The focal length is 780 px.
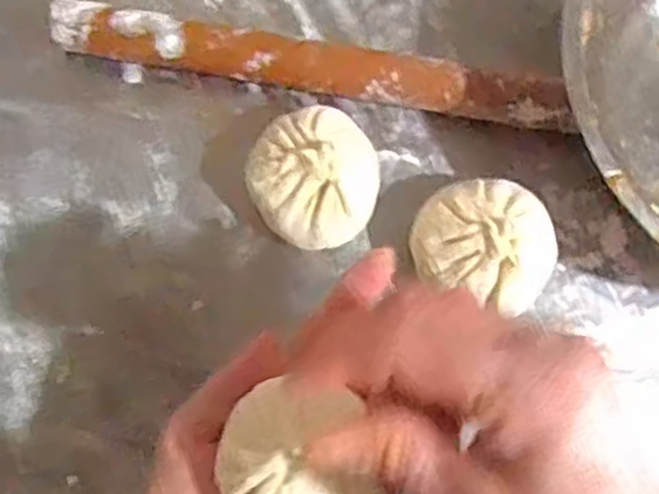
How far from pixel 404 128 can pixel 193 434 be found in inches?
8.18

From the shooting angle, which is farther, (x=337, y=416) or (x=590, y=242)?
(x=590, y=242)

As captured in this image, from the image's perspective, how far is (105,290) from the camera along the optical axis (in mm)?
409

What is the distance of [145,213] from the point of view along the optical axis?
416 mm

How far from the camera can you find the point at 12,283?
1.342 feet

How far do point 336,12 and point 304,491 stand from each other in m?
0.277

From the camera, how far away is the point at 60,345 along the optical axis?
40.4cm

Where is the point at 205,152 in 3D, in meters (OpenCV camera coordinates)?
(-0.067, -0.051, 0.424)

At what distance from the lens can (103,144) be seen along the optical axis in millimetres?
424

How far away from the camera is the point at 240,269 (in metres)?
0.412

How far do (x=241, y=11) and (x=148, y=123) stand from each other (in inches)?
3.29

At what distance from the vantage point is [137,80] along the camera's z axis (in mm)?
431

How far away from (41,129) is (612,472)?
0.345 meters

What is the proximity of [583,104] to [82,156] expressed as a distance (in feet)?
0.849

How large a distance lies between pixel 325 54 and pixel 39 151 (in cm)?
16.5

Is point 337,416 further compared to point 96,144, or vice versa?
point 96,144

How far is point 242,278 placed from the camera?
0.411 meters

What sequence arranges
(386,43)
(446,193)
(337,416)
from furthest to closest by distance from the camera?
1. (386,43)
2. (446,193)
3. (337,416)

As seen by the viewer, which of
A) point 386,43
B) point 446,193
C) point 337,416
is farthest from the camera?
point 386,43

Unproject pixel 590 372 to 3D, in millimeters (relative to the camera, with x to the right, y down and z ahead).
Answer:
(66, 32, 200)

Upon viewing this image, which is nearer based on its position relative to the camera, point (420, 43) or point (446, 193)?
point (446, 193)

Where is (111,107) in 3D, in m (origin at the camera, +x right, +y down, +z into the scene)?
(-0.120, -0.077, 0.429)

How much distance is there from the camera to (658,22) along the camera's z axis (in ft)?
1.429
